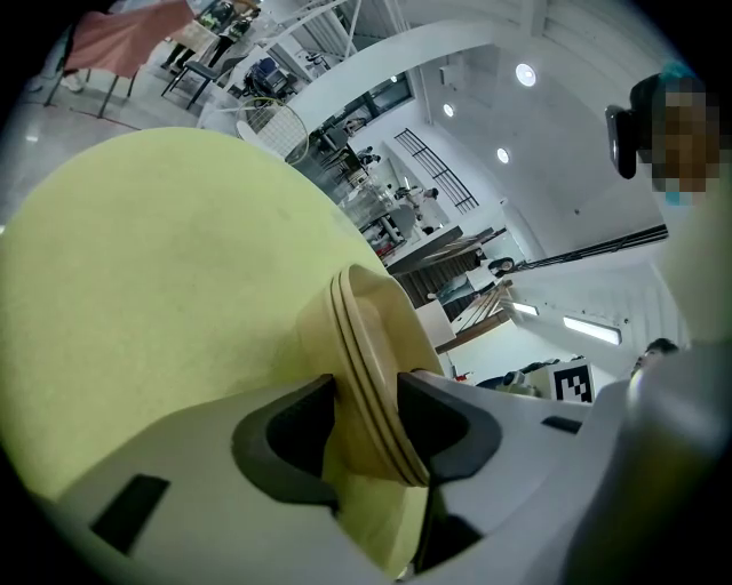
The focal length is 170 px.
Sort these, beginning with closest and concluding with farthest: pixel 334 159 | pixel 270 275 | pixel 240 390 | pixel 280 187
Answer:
pixel 240 390 → pixel 270 275 → pixel 280 187 → pixel 334 159

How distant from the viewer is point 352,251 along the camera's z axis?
1.104 ft

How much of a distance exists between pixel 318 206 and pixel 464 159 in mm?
7409

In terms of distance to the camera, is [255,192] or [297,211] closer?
[255,192]

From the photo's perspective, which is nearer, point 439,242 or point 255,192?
point 255,192

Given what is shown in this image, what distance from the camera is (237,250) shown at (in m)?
0.112

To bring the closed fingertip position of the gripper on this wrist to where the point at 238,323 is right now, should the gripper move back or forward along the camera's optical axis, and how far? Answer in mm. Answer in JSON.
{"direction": "back", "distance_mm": 20}

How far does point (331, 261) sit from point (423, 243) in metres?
2.375

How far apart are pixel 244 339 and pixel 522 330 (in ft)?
16.185

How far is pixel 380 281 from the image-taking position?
15.1 centimetres

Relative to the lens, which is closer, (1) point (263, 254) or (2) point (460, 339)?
(1) point (263, 254)

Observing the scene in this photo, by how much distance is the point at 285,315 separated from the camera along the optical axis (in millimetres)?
125

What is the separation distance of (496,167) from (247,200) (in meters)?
7.406

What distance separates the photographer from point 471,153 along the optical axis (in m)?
4.681

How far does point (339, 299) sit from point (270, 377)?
0.065m

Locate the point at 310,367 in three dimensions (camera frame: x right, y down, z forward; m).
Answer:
(-0.042, 0.057, 0.119)

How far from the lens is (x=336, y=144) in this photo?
2.574 meters

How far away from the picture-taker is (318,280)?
0.188m

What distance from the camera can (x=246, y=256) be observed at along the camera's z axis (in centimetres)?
11.7

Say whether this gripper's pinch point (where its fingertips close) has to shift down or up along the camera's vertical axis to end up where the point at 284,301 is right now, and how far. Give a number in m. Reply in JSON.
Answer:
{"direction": "up", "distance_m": 0.046}

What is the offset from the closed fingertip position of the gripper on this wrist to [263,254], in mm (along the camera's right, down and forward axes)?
(-98, -86, 25)

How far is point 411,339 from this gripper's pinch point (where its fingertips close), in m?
0.060

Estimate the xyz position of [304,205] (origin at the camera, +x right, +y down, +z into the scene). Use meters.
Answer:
(-0.100, -0.139, 0.251)

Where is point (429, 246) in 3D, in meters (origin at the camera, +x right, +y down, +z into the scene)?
(0.894, -0.656, 2.362)

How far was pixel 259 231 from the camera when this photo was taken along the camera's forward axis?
0.140m

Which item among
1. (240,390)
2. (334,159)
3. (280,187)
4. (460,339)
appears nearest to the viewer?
(240,390)

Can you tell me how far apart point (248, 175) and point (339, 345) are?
0.219m
